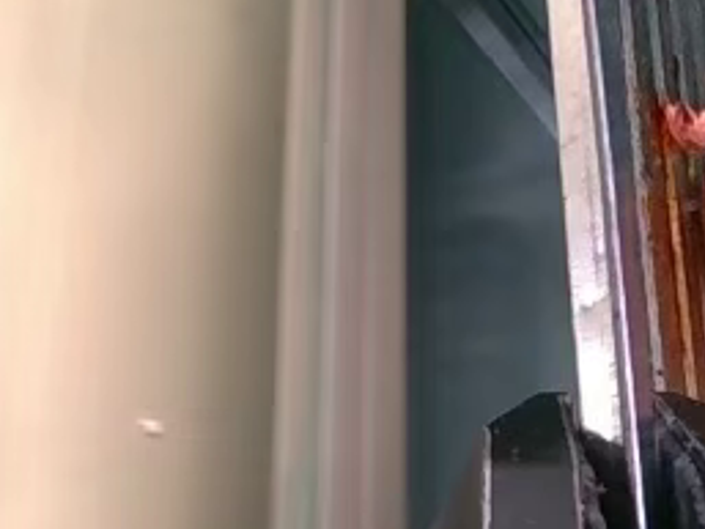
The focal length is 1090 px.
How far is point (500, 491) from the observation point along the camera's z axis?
0.245ft

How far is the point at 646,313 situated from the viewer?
0.094 m

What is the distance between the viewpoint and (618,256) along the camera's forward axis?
0.092 meters

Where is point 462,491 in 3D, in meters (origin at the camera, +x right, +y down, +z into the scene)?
(0.008, 0.016, 0.077)

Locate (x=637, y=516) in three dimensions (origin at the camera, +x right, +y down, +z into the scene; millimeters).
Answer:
(21, 18, 77)

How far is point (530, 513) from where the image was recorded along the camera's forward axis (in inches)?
2.84

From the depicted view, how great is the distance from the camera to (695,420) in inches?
3.22

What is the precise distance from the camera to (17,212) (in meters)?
0.158

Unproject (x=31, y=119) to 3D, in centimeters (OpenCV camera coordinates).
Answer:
(-4.7, -2.1, 16.5)

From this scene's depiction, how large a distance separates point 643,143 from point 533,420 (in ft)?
0.134

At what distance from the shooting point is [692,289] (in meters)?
0.118

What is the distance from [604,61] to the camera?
10.7 centimetres

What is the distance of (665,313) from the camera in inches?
4.03
